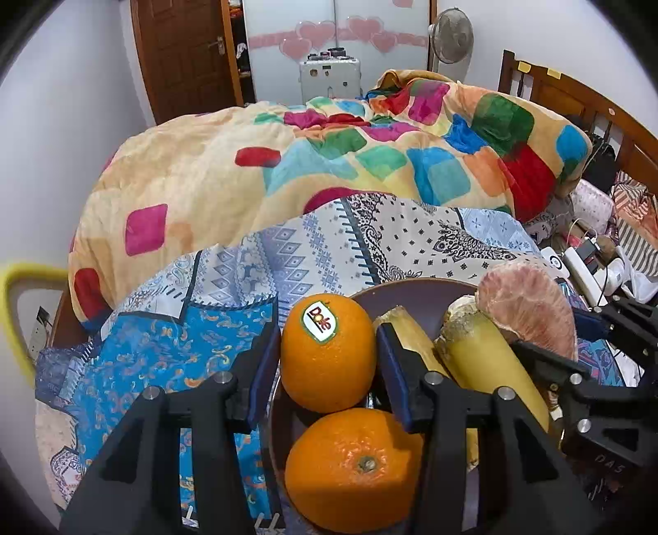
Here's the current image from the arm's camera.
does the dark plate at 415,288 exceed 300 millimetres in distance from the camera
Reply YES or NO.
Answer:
NO
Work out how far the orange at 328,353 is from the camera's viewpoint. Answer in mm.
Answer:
96 millimetres
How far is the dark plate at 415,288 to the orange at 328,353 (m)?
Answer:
0.105 metres
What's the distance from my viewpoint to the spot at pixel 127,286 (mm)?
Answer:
320 millimetres
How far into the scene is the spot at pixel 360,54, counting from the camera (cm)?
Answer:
132.2 centimetres
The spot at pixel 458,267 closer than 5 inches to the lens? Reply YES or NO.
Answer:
NO
